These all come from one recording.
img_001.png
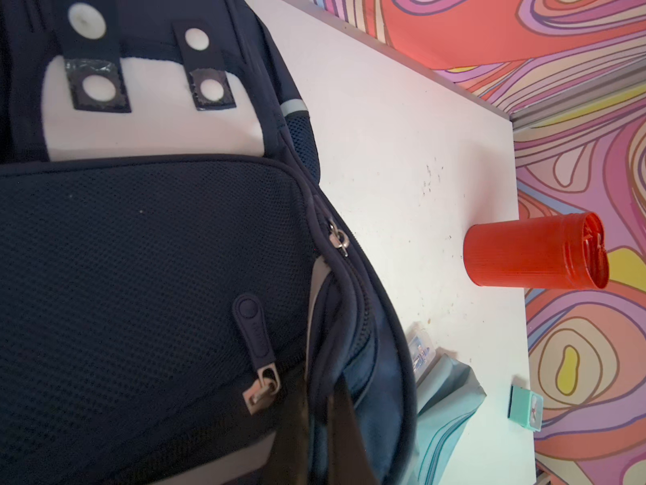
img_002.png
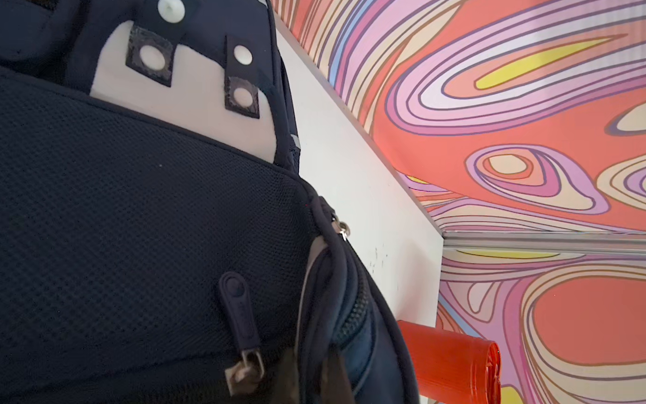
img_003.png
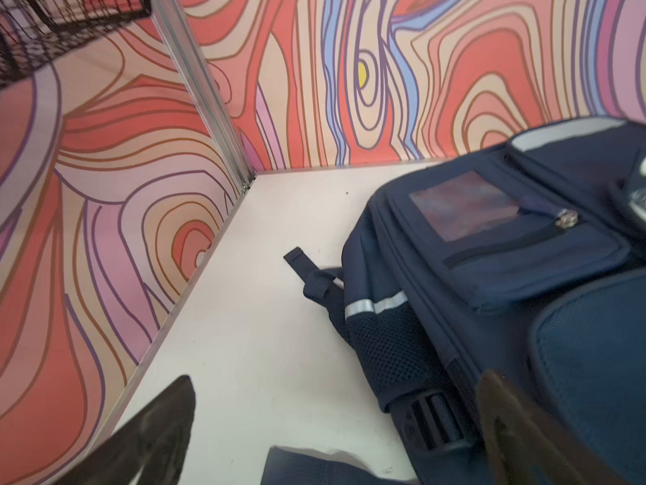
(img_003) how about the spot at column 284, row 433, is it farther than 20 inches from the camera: no
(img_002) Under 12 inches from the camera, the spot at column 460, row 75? no
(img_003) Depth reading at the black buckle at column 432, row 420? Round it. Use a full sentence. The photo places the black buckle at column 432, row 420 at a depth of 7 inches.
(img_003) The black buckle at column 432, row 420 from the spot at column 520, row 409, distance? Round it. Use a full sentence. The distance separating the black buckle at column 432, row 420 and the spot at column 520, row 409 is roughly 5 inches.
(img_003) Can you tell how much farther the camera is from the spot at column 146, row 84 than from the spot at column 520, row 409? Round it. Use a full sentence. The additional distance from the camera to the spot at column 146, row 84, beyond the spot at column 520, row 409, is 13 inches.
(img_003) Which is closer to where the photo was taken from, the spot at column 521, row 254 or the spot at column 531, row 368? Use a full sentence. From the camera's viewpoint, the closer of the spot at column 521, row 254 and the spot at column 531, row 368 is the spot at column 531, row 368.
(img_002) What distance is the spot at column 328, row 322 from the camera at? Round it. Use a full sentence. Seen from the camera, the spot at column 328, row 322 lies at a depth of 4 inches.
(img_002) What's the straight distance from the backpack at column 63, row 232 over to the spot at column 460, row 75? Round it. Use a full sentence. The vector from the backpack at column 63, row 232 to the spot at column 460, row 75 has a length of 19 inches.
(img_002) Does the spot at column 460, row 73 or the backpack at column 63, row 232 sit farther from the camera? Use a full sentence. As for the spot at column 460, row 73 and the backpack at column 63, row 232, the farther away is the spot at column 460, row 73.
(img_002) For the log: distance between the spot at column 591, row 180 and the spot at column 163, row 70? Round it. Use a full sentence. From the spot at column 591, row 180 to the spot at column 163, row 70 it is 27 inches.
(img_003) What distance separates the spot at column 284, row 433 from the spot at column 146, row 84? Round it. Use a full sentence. The spot at column 284, row 433 and the spot at column 146, row 84 are 18 inches apart.
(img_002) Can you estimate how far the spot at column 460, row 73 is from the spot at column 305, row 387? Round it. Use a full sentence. The 3D distance between the spot at column 305, row 387 and the spot at column 460, row 73 comes to 19 inches.
